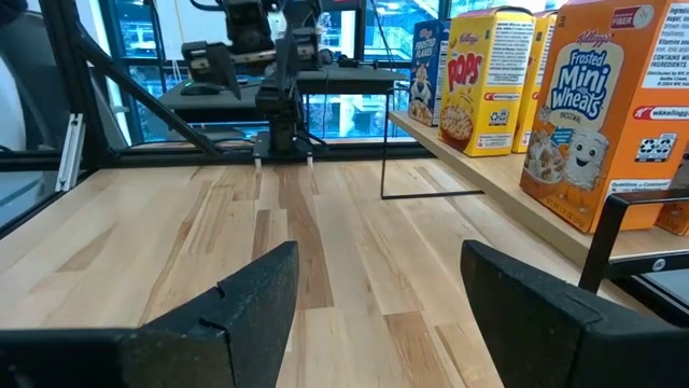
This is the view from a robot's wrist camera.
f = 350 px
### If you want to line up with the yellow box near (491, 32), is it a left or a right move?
right

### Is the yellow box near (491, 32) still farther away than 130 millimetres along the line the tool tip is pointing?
yes

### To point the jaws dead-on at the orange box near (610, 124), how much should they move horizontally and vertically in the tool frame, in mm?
right: 124 millimetres; up: 27 millimetres

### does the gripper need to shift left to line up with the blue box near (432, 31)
no

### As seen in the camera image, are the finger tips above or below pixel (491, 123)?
below

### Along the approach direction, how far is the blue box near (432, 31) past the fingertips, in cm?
37.6 centimetres

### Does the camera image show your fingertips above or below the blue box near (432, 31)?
below

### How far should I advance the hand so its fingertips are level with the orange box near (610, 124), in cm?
8.4 centimetres

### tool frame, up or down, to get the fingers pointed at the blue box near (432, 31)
up

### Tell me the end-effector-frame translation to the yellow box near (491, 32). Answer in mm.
right: 103 millimetres; up: 79 millimetres; forward: 215 millimetres

